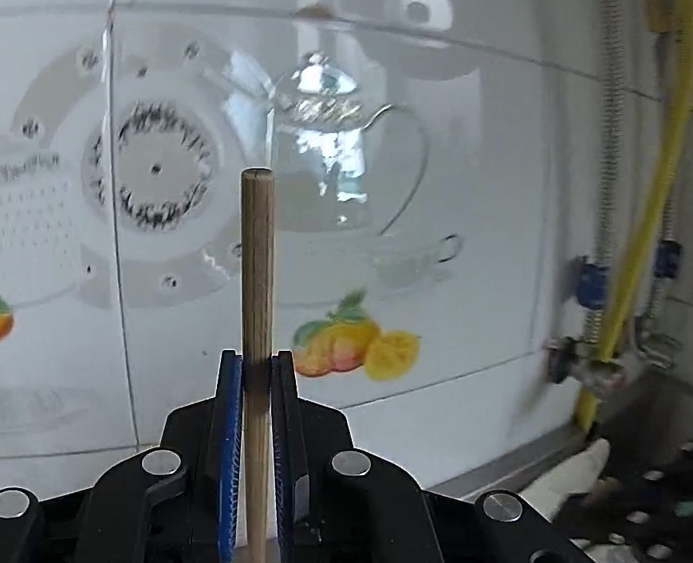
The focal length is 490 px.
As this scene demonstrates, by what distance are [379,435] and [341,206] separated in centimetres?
17.6

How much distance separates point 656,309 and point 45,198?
575mm

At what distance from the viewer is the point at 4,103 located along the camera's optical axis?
0.186m

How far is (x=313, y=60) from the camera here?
0.263 meters

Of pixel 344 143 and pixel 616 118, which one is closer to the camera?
pixel 344 143

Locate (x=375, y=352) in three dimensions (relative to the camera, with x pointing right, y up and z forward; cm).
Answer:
(2.0, -4.8, 33.6)

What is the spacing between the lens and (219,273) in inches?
10.51

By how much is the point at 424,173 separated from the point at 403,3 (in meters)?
0.114

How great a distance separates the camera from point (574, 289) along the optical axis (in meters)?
0.443

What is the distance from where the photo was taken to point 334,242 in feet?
0.980

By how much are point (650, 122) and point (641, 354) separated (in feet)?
0.852

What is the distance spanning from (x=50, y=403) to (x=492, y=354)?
332mm

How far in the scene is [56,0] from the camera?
185 millimetres

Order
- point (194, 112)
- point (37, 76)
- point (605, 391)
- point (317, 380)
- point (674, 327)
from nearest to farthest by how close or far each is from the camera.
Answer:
point (37, 76)
point (194, 112)
point (317, 380)
point (605, 391)
point (674, 327)

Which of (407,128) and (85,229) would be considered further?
(407,128)

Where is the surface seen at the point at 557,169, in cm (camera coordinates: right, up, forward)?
(18.6, 9.2, 39.1)

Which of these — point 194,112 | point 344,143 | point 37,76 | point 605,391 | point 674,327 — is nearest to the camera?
point 37,76

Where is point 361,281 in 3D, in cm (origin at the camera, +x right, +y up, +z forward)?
(1.0, 0.0, 31.6)

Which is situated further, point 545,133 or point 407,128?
point 545,133

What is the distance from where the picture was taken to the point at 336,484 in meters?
0.074

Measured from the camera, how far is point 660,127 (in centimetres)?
48.7

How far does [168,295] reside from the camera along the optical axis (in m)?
0.255

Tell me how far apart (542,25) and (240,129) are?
282mm
